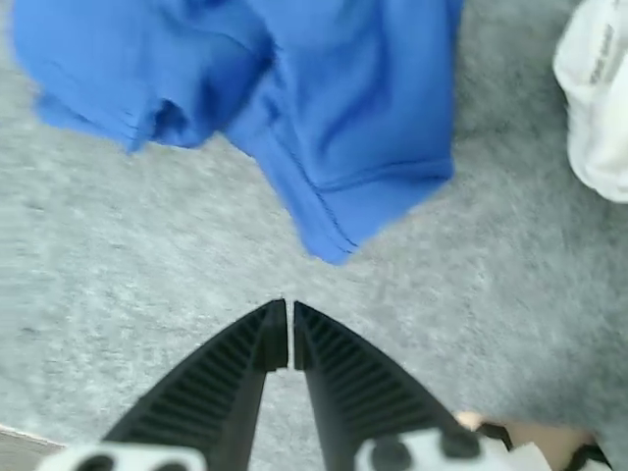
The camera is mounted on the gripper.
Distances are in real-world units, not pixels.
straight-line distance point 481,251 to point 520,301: 3 centimeters.
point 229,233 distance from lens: 25 centimeters.
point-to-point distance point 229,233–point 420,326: 12 centimeters.
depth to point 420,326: 25 centimeters.
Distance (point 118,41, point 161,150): 6 centimeters.
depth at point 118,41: 22 centimeters.
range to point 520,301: 23 centimeters.
